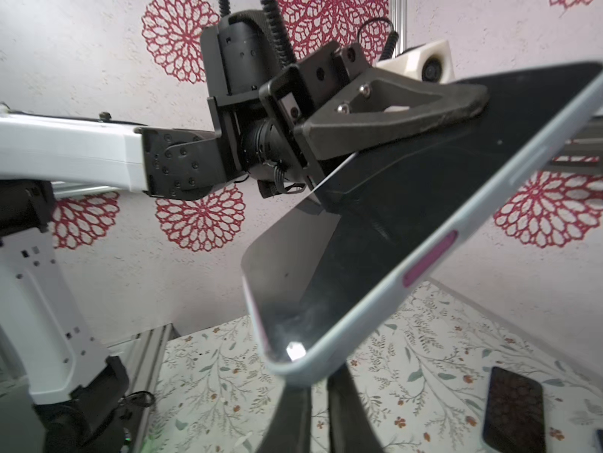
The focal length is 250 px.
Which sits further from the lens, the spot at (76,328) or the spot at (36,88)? From the camera's viewpoint, the farther of the spot at (36,88) and the spot at (76,328) is the spot at (36,88).
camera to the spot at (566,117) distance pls The spot at (566,117) sits 7.0 cm from the camera.
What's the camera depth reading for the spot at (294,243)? The depth of the spot at (294,243) is 10.4 cm.
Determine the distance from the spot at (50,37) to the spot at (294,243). A straight line from the spot at (50,37) to the spot at (294,243) would be 71.9 cm long.
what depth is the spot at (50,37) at The z-distance from the camera to the spot at (50,37) is 51.7 cm.
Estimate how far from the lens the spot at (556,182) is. The camera sees the spot at (556,182) at a depth of 42.7 cm.
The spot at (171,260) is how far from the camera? The spot at (171,260) appears at a camera distance of 68.1 cm.
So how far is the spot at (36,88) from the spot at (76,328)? The spot at (36,88) and the spot at (76,328) sit about 47.3 cm from each other.
